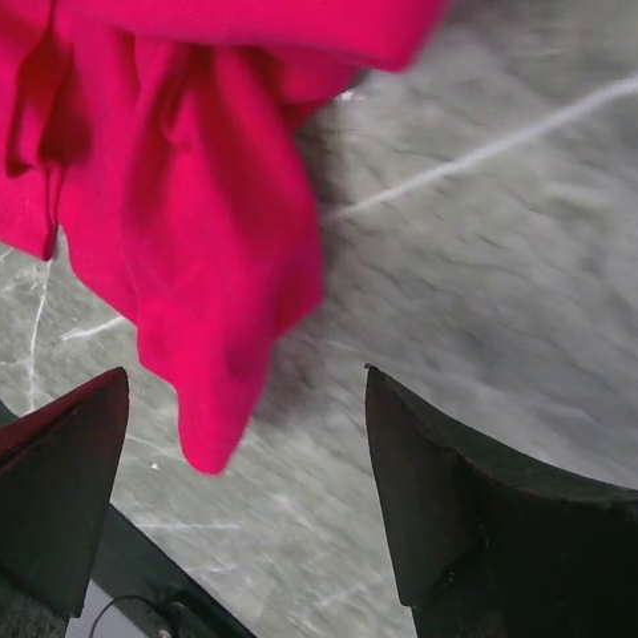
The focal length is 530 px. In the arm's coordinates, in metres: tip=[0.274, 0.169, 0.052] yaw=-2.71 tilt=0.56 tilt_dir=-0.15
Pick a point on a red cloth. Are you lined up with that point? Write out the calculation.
Red cloth: at (129, 122)
Where the gripper would land: (268, 354)
Error right in the picture ~ -0.037 m
Error up in the picture ~ 0.066 m
Picture right, in the arm's axes = (cos(yaw), sin(yaw)) = (cos(-2.71), sin(-2.71)) = (-0.908, -0.418)
Picture up, in the arm's axes = (-sin(yaw), cos(yaw)) = (0.418, -0.908)
Move = error right * picture right + error up * picture up = -0.037 * (-0.908, -0.418) + 0.066 * (0.418, -0.908) = (0.061, -0.044) m
New position = tip + move = (0.274, 0.169) + (0.061, -0.044) = (0.335, 0.125) m
Length of the move = sqrt(0.061**2 + (-0.044)**2) = 0.075 m
Lined up (within 0.02 m)? 0.075 >= 0.02, so no
